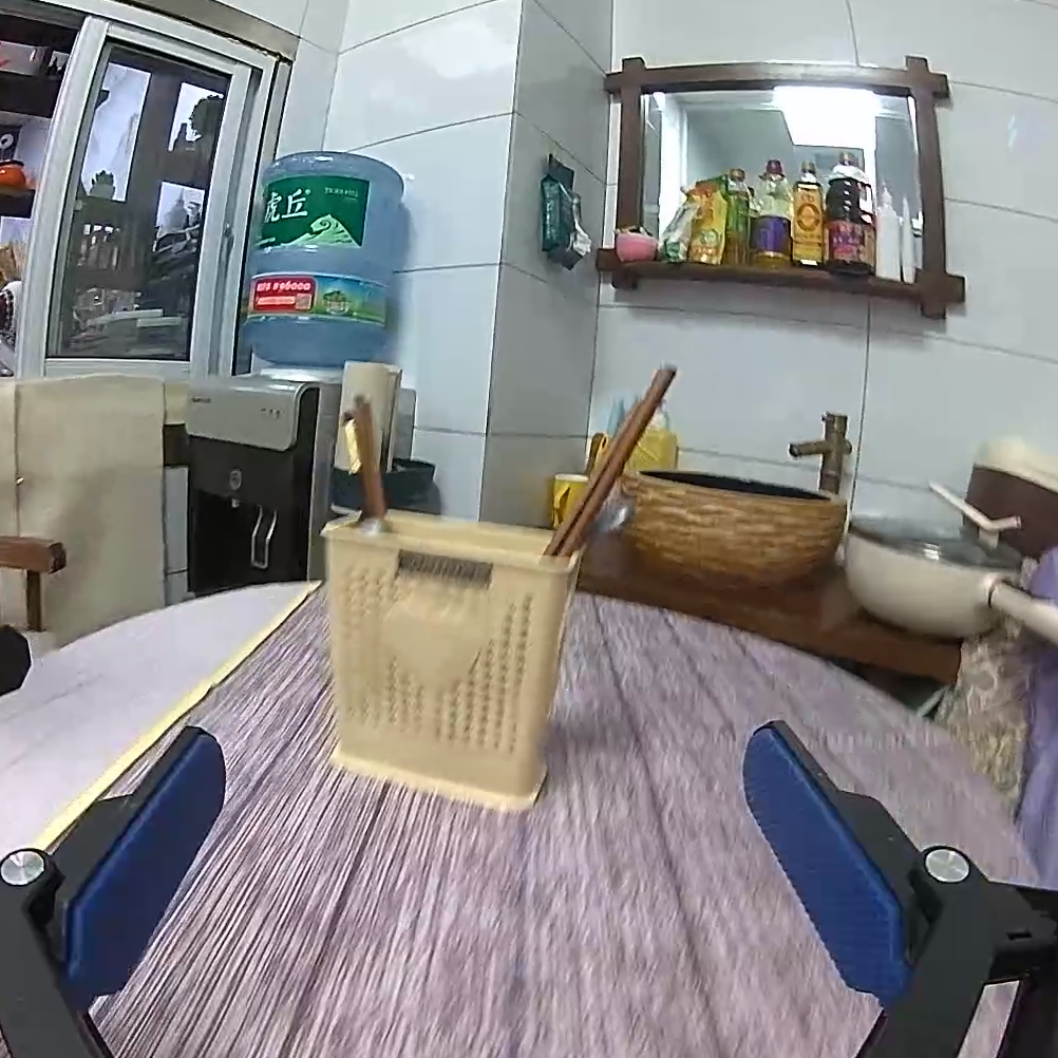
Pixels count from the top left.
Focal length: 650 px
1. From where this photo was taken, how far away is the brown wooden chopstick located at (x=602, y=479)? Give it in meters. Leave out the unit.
0.343
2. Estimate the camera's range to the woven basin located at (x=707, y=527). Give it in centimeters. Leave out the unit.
87.9
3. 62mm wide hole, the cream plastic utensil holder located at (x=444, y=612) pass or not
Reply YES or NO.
NO
